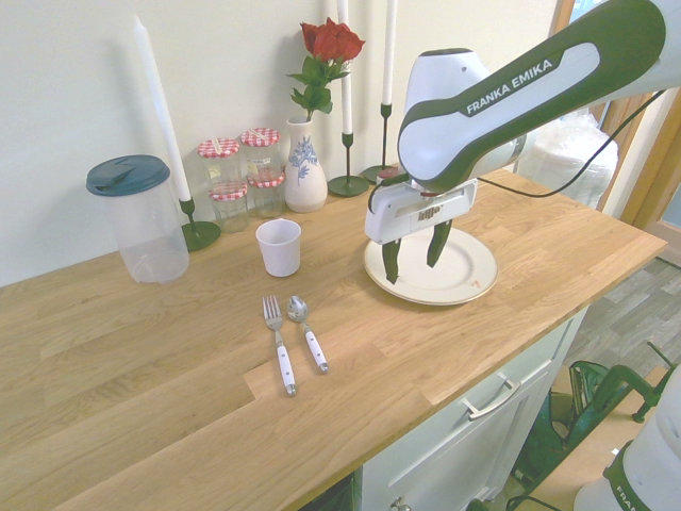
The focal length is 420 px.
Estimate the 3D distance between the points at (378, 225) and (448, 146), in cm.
19.3
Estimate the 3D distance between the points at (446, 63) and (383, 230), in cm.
22.8
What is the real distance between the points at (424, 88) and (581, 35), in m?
0.22
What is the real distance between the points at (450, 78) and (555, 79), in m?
0.18
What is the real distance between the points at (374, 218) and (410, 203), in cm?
6.0
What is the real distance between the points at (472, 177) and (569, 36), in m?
0.16
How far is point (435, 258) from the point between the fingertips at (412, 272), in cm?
4.7
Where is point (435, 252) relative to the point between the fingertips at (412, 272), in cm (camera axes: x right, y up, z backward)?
3.9, 3.3, 0.6
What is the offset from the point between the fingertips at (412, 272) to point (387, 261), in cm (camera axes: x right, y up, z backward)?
-4.7, 1.9, 4.4
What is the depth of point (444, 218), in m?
0.66
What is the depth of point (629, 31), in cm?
29.8
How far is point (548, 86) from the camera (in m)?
0.34
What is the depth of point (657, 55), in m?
0.30
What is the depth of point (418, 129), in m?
0.44
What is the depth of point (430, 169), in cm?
44.2
